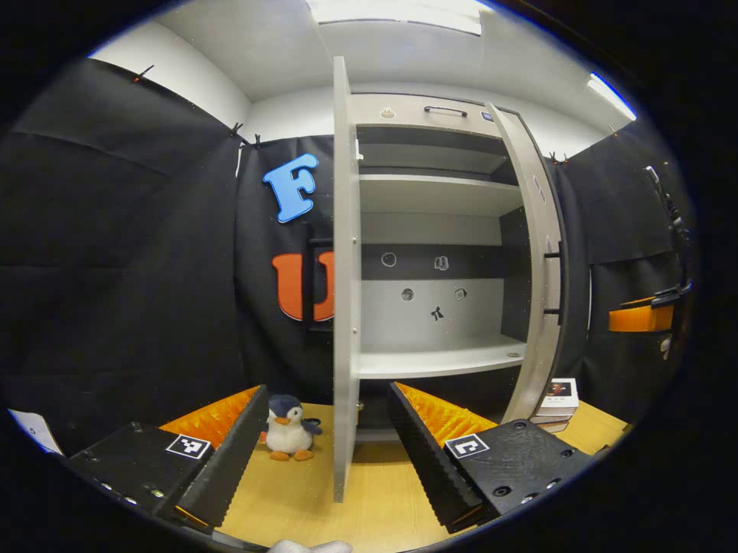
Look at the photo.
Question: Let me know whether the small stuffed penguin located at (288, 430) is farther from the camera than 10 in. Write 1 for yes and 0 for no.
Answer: 1

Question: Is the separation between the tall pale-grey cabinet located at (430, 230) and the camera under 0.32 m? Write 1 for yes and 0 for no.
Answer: 0

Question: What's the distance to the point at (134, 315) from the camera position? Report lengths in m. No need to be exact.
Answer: roughly 0.47 m

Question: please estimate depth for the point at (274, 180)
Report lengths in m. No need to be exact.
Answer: roughly 0.99 m

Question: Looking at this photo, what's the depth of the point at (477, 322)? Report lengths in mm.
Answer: roughly 716 mm

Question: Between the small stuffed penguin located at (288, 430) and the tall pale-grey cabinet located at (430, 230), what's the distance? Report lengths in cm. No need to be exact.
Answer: roughly 78 cm

